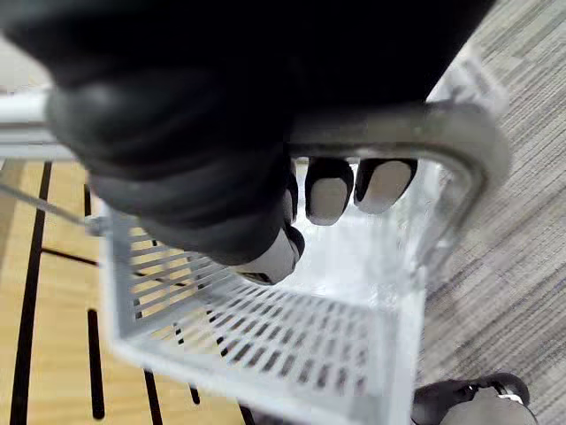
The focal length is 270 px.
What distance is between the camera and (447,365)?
54.8 centimetres

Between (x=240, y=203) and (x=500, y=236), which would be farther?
(x=500, y=236)

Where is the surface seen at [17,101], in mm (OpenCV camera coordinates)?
(-86, -40, 87)

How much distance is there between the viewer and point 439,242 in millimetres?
104

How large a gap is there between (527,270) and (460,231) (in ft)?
2.08

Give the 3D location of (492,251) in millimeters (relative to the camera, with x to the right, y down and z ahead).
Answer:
(465, 62, 572)

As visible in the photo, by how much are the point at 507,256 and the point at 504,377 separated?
0.809 ft

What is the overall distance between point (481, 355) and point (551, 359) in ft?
0.37

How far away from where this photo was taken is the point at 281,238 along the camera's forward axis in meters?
0.09

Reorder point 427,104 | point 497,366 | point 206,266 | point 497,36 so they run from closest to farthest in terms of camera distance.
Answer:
point 427,104 → point 206,266 → point 497,366 → point 497,36

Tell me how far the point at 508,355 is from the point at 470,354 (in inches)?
2.51

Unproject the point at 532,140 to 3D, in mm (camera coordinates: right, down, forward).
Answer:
(587, -189, 601)

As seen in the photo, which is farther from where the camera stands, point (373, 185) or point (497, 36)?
point (497, 36)

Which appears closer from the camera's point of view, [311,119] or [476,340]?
[311,119]

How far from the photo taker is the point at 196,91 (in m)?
0.05

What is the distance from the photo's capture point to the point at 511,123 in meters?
0.64

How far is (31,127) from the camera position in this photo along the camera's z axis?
3.60 inches

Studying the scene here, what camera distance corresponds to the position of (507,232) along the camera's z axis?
571mm

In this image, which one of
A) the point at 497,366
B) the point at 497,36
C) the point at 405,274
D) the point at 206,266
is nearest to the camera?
the point at 405,274

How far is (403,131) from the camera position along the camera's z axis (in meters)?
0.06

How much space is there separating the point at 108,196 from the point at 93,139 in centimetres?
1.7

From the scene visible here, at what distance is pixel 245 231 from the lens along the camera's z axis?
0.236 ft

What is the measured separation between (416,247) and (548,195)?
634mm
